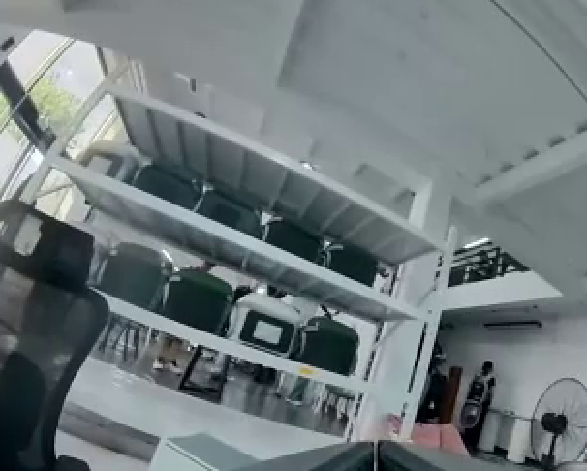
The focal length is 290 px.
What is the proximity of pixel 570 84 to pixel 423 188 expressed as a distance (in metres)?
1.422

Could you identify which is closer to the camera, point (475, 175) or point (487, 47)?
point (487, 47)

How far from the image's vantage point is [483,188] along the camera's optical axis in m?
2.399

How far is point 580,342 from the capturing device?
302.9 cm

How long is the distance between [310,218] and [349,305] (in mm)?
628

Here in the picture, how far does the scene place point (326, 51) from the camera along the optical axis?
2.073m

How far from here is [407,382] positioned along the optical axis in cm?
172.3

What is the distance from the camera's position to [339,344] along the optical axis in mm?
1392

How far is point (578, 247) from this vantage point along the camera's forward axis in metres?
2.362

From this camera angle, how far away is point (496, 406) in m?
3.807

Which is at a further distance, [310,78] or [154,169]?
[310,78]

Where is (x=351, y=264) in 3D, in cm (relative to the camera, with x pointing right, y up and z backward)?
(30.2, -14.9, -153.3)

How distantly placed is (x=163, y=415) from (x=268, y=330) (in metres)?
0.632

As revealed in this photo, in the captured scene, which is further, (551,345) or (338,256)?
(551,345)

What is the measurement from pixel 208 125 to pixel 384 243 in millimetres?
1229

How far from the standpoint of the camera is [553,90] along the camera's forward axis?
1.422m

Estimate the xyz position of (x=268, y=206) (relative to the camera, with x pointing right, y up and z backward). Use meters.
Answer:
(-0.169, 0.194, -2.040)

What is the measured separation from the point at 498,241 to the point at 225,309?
9.127 feet

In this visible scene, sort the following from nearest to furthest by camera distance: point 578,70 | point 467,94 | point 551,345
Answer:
1. point 578,70
2. point 467,94
3. point 551,345

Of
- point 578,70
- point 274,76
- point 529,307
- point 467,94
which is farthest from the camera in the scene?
point 529,307

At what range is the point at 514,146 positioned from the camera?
1.949 meters

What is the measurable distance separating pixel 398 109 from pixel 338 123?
491mm

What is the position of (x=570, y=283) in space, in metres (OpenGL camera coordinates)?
(3.453, -0.455, -2.624)
